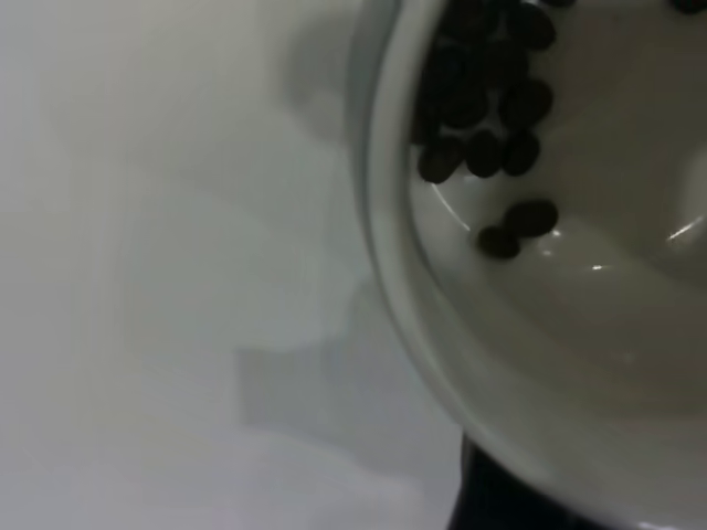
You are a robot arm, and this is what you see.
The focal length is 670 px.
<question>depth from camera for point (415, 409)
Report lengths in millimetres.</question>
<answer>191 millimetres</answer>
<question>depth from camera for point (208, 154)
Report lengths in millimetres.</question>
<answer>173 millimetres</answer>
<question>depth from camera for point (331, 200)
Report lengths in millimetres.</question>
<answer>174 millimetres</answer>
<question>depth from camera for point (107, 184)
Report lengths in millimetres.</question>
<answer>179 millimetres</answer>
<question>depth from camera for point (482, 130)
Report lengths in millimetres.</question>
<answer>164 millimetres</answer>
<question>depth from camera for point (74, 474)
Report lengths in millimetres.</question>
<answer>211 millimetres</answer>
